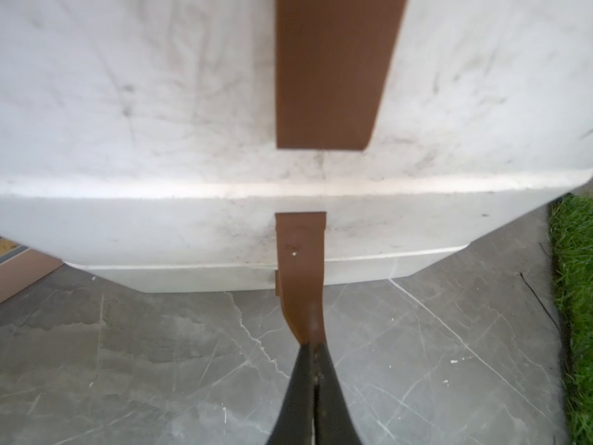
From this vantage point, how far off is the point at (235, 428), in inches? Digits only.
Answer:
7.3
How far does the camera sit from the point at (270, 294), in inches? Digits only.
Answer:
8.7
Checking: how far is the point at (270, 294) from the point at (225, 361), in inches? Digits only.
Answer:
2.3
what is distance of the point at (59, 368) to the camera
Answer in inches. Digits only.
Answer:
7.5
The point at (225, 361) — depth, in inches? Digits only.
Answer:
7.9
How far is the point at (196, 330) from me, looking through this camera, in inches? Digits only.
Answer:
8.1
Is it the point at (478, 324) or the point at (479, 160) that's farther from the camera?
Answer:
point at (478, 324)
